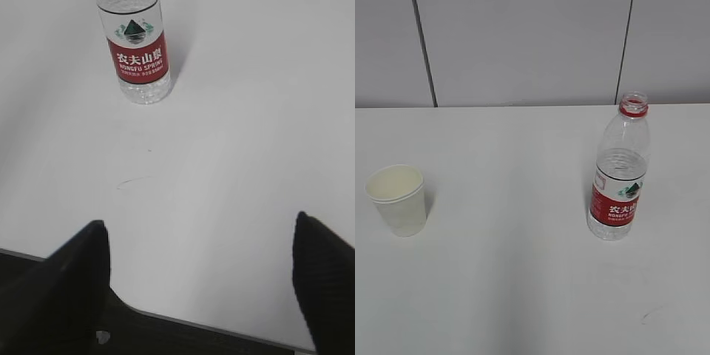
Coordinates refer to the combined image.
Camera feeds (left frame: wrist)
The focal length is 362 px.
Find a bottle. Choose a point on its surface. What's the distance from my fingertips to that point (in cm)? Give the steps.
Where the fingertips would meet: at (200, 240), depth ~ 12.1 cm
Bottle: at (137, 52), depth ~ 38.1 cm
Ahead = object depth - fingertip depth = 38.1 - 12.1 = 26.0 cm
Right of the fingertips ~ -6.8 cm
Down from the fingertips ~ -14.3 cm
Distance = sqrt(ahead**2 + right**2 + down**2) = sqrt(26.0**2 + (-6.8)**2 + (-14.3)**2) = 30.4 cm
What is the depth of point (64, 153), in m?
0.411
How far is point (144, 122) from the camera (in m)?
0.435
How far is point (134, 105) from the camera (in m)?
0.452
